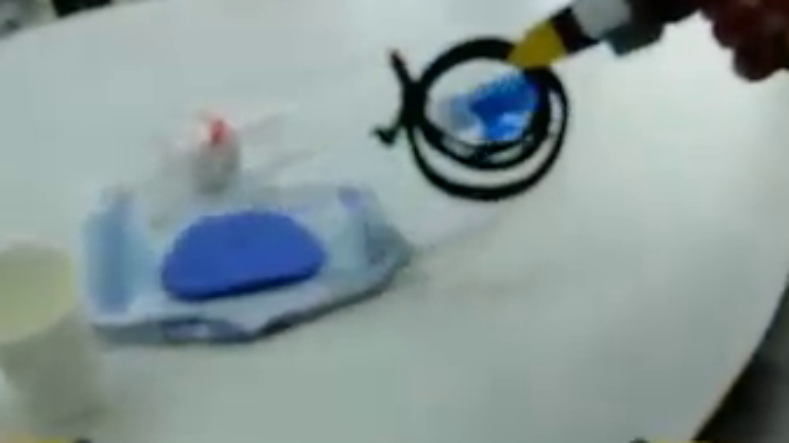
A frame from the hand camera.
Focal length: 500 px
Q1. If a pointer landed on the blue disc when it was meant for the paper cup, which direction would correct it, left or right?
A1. left

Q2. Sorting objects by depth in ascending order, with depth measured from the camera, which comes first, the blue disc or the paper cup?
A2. the paper cup

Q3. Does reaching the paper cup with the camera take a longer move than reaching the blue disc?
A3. no

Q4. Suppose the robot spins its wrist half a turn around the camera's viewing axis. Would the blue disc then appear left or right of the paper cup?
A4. left

